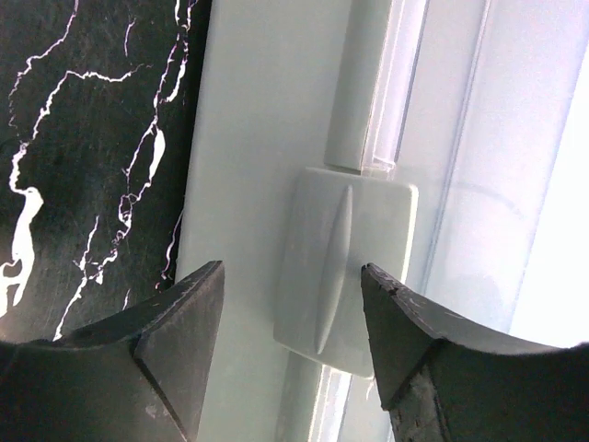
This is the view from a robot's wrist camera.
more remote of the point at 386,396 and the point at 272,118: The point at 272,118
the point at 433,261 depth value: 18 cm
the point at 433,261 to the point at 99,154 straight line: 16 cm
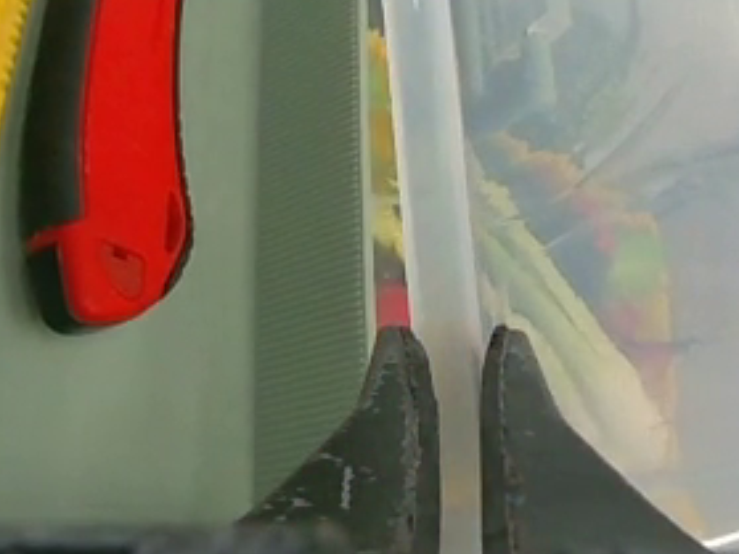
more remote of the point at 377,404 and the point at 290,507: The point at 377,404
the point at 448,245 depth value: 14 cm
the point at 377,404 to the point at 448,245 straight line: 3 cm
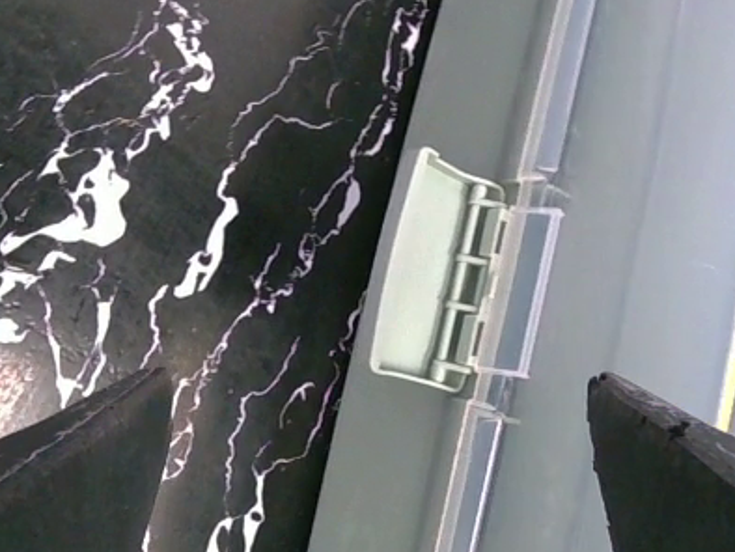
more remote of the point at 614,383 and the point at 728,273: The point at 728,273
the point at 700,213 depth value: 27 cm
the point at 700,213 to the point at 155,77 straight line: 23 cm
